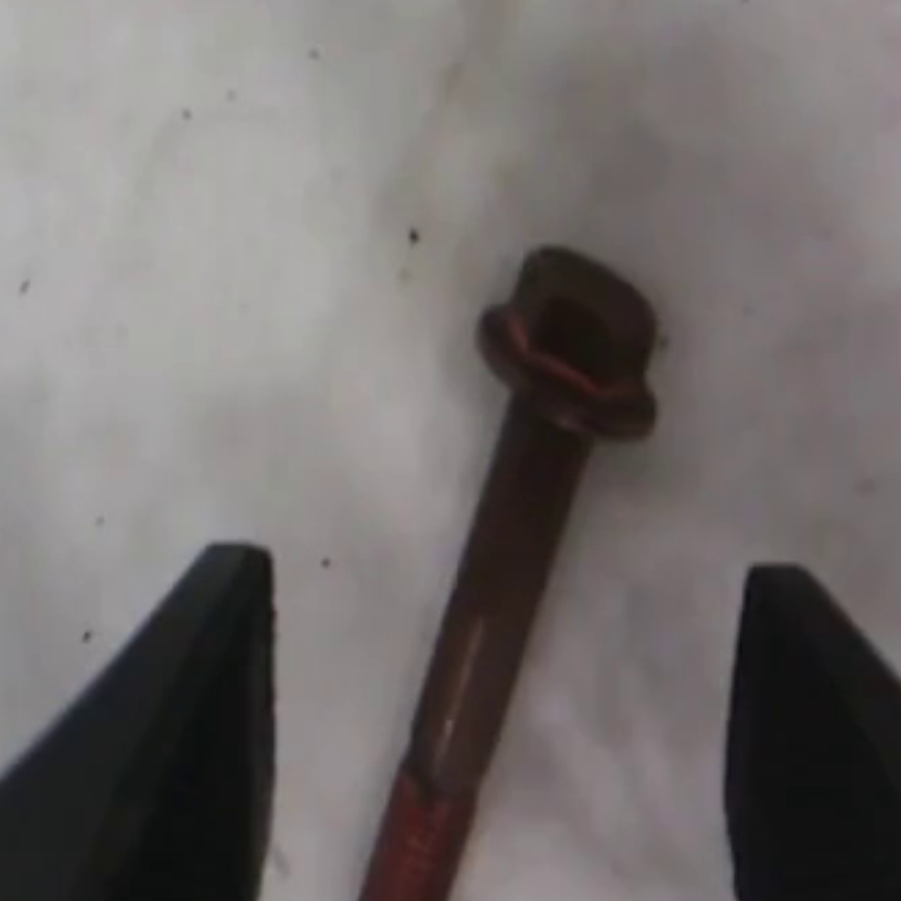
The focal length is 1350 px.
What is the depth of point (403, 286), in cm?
16.2
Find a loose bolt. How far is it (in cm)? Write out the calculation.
Position in the image: (486, 628)
Endpoints: (453, 886), (591, 260)
Apparent size = sqrt((591 - 453)^2 + (886 - 260)^2) = 641 px
Real size: about 7.6 cm
Depth = focal length * real size / apparent size = 1350 * 7.6 / 641 = 16.0 cm
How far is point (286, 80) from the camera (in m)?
0.166
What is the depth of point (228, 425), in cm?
16.8
